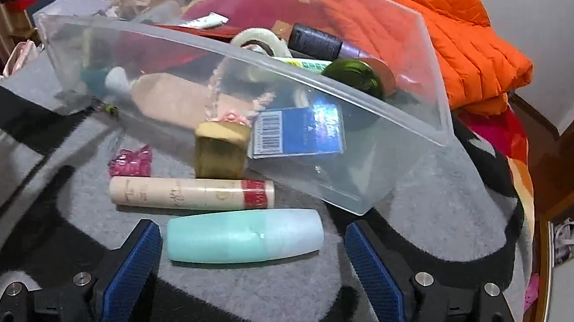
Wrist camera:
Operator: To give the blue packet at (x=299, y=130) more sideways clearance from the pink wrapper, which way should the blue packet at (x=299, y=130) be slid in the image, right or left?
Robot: right
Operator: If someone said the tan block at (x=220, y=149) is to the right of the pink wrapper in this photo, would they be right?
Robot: yes
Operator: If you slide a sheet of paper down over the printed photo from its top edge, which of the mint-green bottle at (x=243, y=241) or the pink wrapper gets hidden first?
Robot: the pink wrapper
